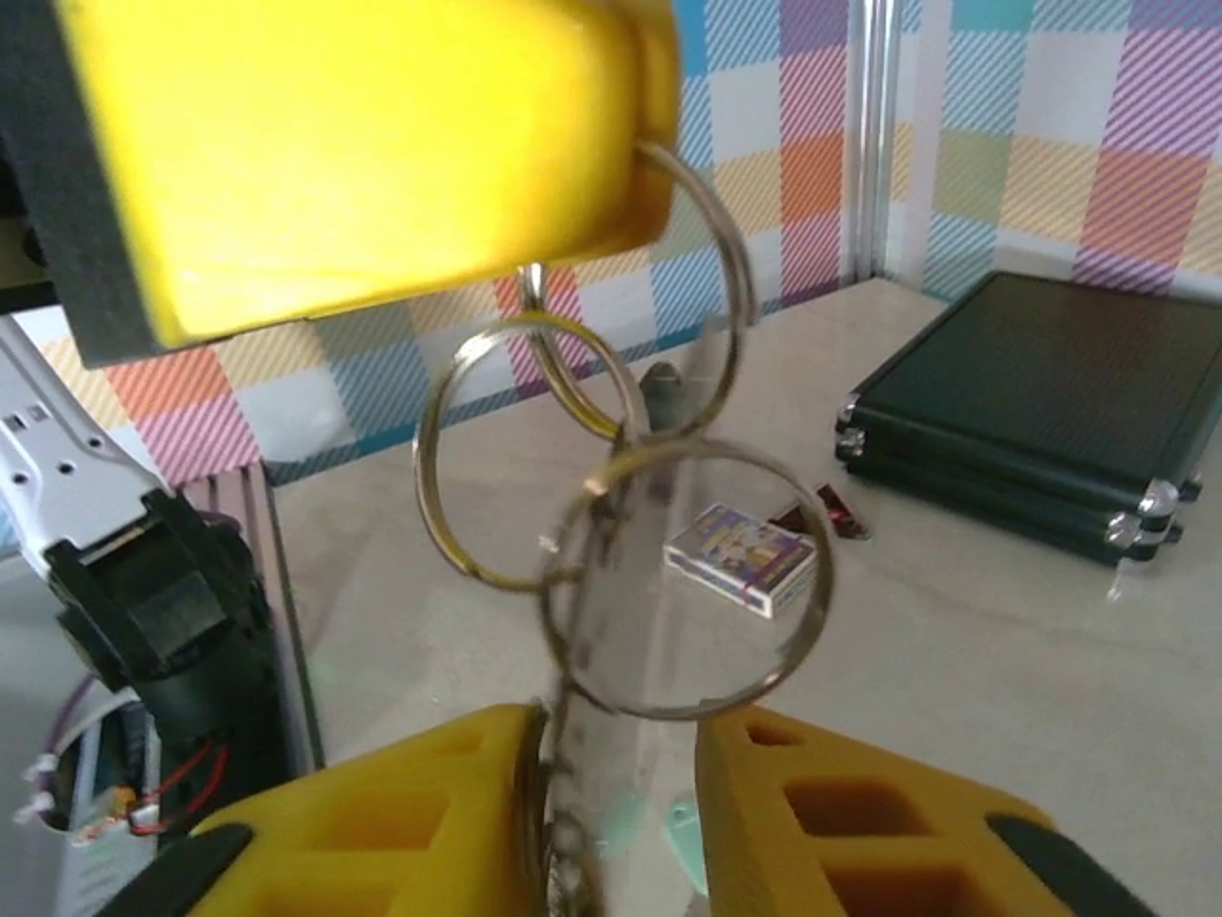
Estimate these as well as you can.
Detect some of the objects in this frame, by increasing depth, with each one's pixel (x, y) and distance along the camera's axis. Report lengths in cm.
- black case: [1079, 419]; 47.5 cm
- dark small object: [844, 524]; 52.0 cm

